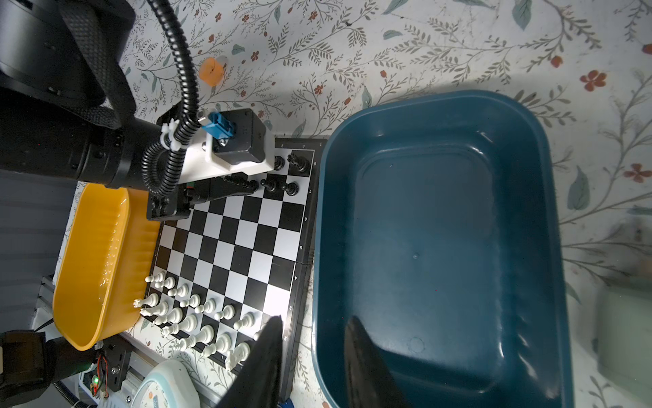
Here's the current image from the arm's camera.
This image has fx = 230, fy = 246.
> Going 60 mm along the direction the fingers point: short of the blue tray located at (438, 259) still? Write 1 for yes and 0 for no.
1
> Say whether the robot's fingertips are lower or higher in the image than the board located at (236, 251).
lower
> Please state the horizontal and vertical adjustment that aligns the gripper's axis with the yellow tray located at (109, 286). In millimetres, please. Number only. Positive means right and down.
(-296, 170)
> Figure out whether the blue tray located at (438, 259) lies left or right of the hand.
right
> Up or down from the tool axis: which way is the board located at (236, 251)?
down
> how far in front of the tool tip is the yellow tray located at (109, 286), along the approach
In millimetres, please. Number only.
185
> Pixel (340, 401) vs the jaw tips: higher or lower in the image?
lower
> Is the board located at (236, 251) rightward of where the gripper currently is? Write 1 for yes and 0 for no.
0
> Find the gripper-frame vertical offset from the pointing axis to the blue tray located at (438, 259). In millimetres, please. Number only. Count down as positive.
61
